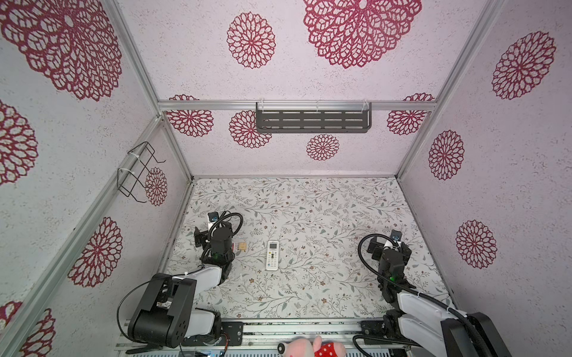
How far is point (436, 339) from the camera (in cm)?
51.6
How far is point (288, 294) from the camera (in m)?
0.842
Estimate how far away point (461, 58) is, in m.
0.811
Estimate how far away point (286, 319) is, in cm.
79.2
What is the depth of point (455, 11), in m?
0.723
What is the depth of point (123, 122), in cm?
77.3
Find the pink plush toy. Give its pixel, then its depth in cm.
(299, 347), 66.8 cm
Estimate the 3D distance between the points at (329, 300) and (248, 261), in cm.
35.3
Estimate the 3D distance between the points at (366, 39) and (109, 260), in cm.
114.3
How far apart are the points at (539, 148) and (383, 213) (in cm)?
56.7
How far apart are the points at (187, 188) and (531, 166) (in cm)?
138.3
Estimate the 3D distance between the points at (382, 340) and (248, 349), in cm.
44.5
